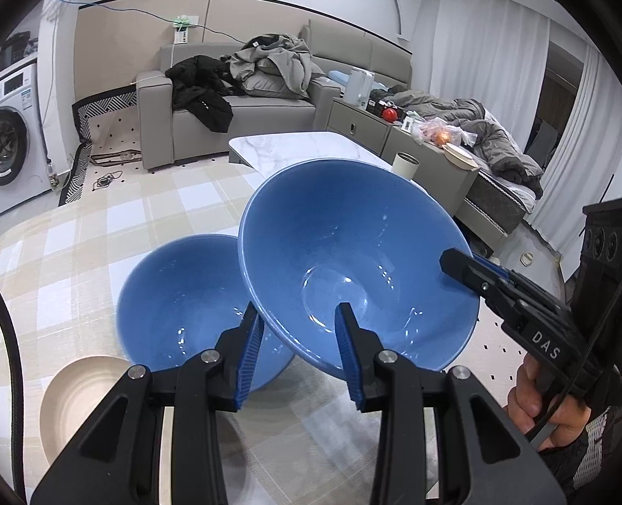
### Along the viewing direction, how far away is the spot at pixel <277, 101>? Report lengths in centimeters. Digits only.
199.9

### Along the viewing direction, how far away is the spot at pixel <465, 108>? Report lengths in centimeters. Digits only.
195.4

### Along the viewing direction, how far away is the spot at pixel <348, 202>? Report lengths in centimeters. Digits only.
23.8

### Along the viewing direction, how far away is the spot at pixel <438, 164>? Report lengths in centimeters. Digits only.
140.8

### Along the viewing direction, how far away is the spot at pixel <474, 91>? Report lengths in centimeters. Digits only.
275.8

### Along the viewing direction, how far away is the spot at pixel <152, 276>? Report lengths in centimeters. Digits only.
29.0

